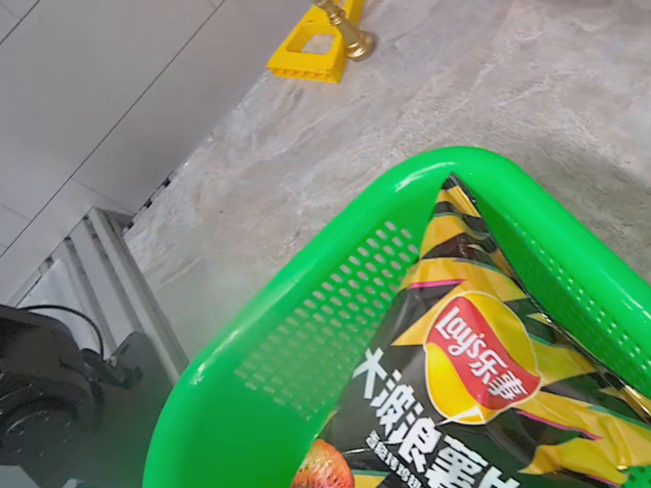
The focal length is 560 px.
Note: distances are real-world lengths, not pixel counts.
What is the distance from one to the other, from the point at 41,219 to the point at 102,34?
211 millimetres

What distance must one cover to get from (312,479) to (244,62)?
1.728ft

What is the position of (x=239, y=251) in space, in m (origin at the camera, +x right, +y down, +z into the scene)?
(-0.073, 0.005, 0.545)

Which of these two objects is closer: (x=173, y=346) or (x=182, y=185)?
(x=173, y=346)

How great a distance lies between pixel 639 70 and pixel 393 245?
217 millimetres

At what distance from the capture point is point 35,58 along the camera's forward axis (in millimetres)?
623

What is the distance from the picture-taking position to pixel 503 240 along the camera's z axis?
0.293 metres

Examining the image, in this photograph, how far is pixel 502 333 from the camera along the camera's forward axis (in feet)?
0.789

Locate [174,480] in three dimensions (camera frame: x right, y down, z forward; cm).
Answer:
(-8.0, 12.4, 34.5)

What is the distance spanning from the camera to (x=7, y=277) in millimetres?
729

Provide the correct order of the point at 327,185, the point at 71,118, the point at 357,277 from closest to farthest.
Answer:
the point at 357,277 < the point at 327,185 < the point at 71,118

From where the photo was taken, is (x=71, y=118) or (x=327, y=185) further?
(x=71, y=118)

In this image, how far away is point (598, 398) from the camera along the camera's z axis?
22.2cm

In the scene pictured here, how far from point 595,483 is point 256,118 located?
1.602 feet

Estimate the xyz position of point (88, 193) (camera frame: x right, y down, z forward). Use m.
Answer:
(-0.263, -0.058, 0.718)

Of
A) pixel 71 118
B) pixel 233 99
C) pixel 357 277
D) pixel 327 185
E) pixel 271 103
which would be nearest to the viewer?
pixel 357 277

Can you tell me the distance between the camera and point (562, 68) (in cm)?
40.2

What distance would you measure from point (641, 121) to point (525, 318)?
0.626ft

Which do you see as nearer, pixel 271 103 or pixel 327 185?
pixel 327 185

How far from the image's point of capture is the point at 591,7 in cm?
40.8

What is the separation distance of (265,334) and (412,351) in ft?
0.369

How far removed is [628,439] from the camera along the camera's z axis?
21.6cm

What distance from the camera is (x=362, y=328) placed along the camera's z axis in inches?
14.45
